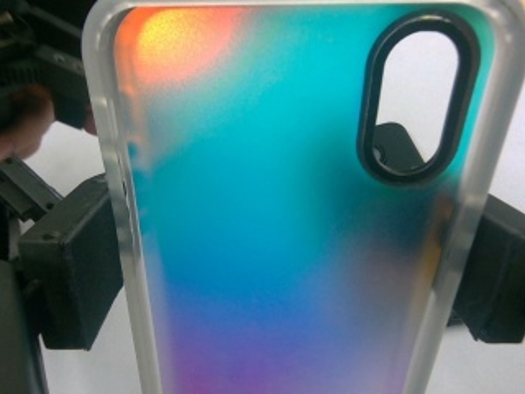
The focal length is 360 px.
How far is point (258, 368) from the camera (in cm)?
9.7
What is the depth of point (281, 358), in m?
0.10
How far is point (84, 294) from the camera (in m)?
0.07
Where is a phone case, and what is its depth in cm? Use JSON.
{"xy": [296, 242], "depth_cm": 8.2}
